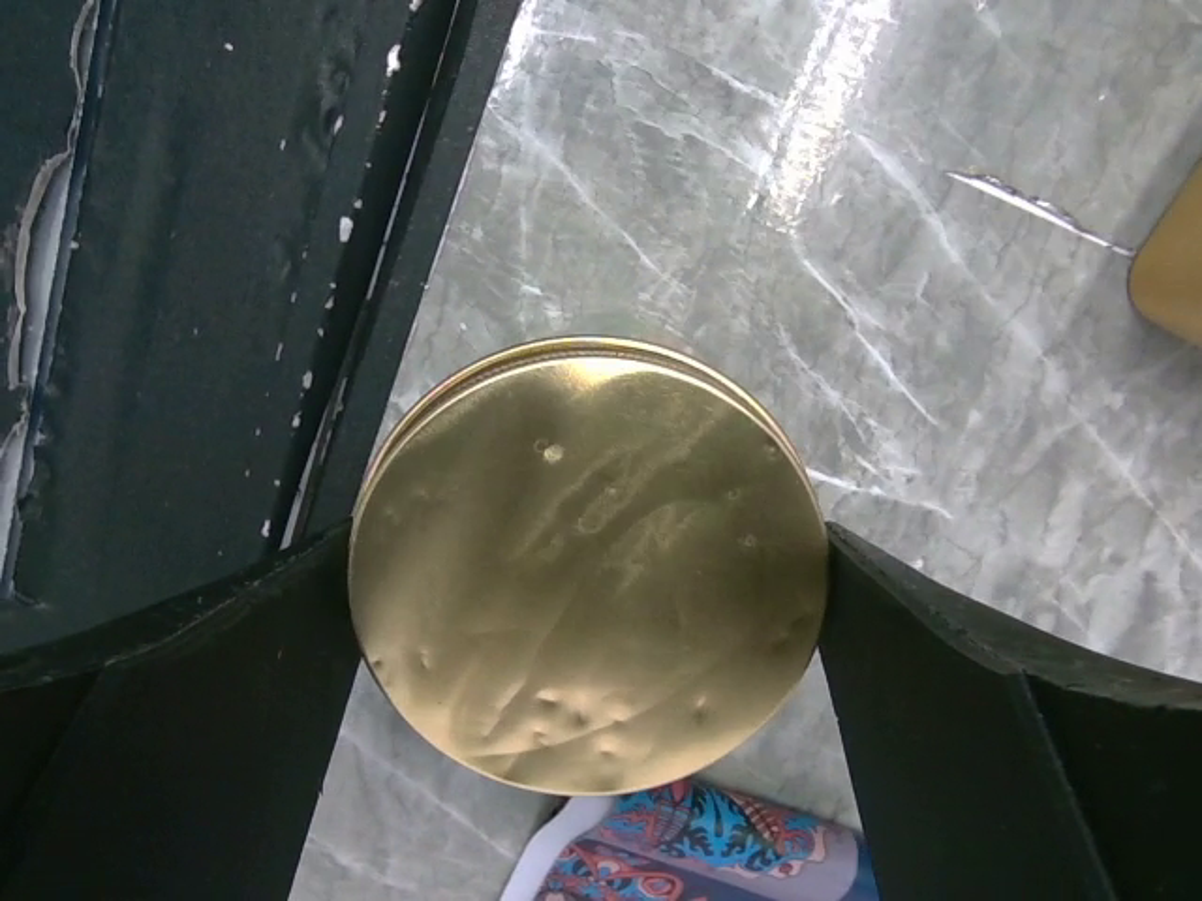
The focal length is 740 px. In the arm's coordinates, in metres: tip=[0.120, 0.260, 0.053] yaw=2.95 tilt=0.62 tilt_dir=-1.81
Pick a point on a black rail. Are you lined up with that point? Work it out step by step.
Black rail: at (169, 282)
Spot straight below the gripper: (589, 538)
Error right in the picture ≈ -0.100 m
Error up in the picture ≈ 0.049 m
Picture right, in the arm's axes = (cos(yaw), sin(yaw)) = (cos(2.95), sin(2.95)) = (-0.982, 0.190)
Picture up, in the arm's axes = (-sin(yaw), cos(yaw)) = (-0.190, -0.982)
Move = error right · picture right + error up · picture up = -0.100 · (-0.982, 0.190) + 0.049 · (-0.190, -0.982) = (0.089, -0.067) m
New position = tip + move = (0.120, 0.260) + (0.089, -0.067) = (0.209, 0.193) m
Length of the move = √(0.089² + (-0.067)²) = 0.111 m
Lined up (within 0.02 m)? 0.111 ≥ 0.02, so no
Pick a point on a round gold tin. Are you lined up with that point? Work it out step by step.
Round gold tin: at (586, 564)
Spot straight below the gripper: (589, 538)
Error right in the picture ≈ -0.001 m
Error up in the picture ≈ 0.009 m (measured in the arm's xy plane; from this camera angle, the point appears below the landing spot)
Picture right, in the arm's axes = (cos(yaw), sin(yaw)) = (cos(2.95), sin(2.95)) = (-0.982, 0.190)
Picture up, in the arm's axes = (-sin(yaw), cos(yaw)) = (-0.190, -0.982)
Move = error right · picture right + error up · picture up = -0.001 · (-0.982, 0.190) + 0.009 · (-0.190, -0.982) = (-0.001, -0.009) m
New position = tip + move = (0.120, 0.260) + (-0.001, -0.009) = (0.119, 0.251) m
Length of the move = √((-0.001)² + (-0.009)²) = 0.009 m
Lined up (within 0.02 m)? 0.009 < 0.02, so yes
